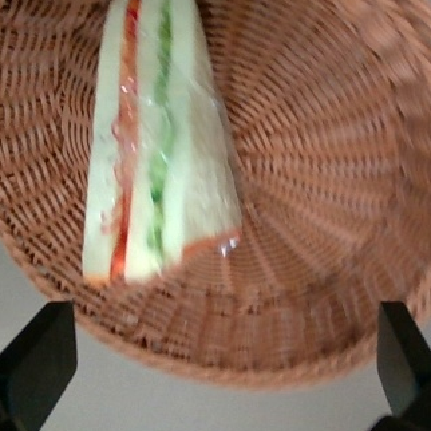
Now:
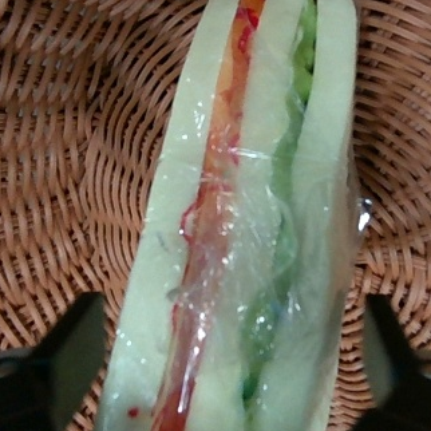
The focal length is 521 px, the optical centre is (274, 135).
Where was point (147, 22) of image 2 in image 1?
[80, 30]
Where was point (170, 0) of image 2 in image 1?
[91, 13]
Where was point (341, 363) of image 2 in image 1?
[251, 218]
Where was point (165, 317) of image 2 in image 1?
[108, 167]
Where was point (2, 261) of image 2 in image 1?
[19, 203]
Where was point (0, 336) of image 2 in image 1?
[29, 251]
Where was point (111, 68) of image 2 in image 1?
[63, 63]
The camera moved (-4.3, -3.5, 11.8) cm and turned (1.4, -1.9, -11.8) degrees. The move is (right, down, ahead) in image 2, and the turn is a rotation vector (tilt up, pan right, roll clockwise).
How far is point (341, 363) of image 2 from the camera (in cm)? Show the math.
Same point in image 1: (251, 218)
Lens distortion: small
With the camera's turn undone = (251, 218) rotated by (-1.4, 1.9, 11.8) degrees = (250, 226)
Shift in y = 226 - 363 = -137 px
Pixels from centre = 226 - 135 = 91 px
Depth = (focal length * move down - pixels from centre * move ahead) / shift = (521 * (-3.5) - 91 * 11.8) / (-137) = (-1823.5 - 1073.8) / (-137) = -2897.3 / (-137) = 21.1 cm
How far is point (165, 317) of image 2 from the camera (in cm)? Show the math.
Same point in image 1: (108, 167)
Lens distortion: small
With the camera's turn undone = (108, 167) rotated by (-1.4, 1.9, 11.8) degrees = (122, 147)
Shift in y = 147 - 317 = -170 px
Pixels from centre = 147 - 135 = 12 px
Depth = (focal length * move down - pixels from centre * move ahead) / shift = (521 * (-3.5) - 12 * 11.8) / (-170) = (-1823.5 - 141.6) / (-170) = -1965.1 / (-170) = 11.6 cm
